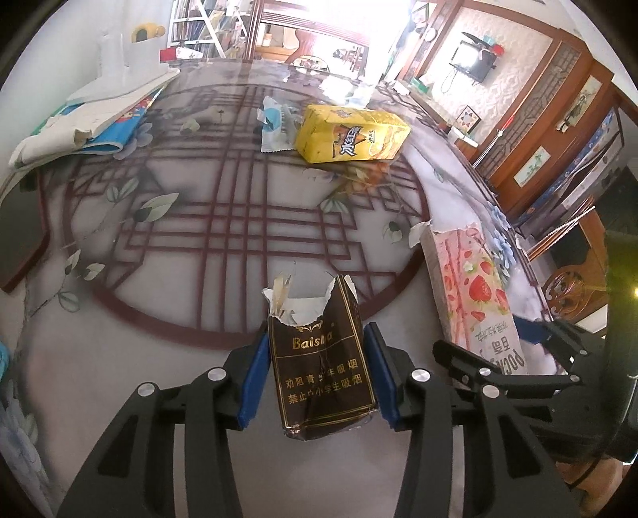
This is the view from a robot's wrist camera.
| yellow snack box (x, y) | [351, 136] |
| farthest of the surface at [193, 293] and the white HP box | No white HP box in view |
| the surface at [136, 328] depth | 4.6 inches |
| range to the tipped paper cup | Not in this picture |
| torn brown cigarette pack pixel | [319, 371] |
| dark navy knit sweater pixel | Dark navy knit sweater not found |
| distance between the blue-white wrapper @ [273, 124] and the surface at [271, 281] | 6.7 inches |
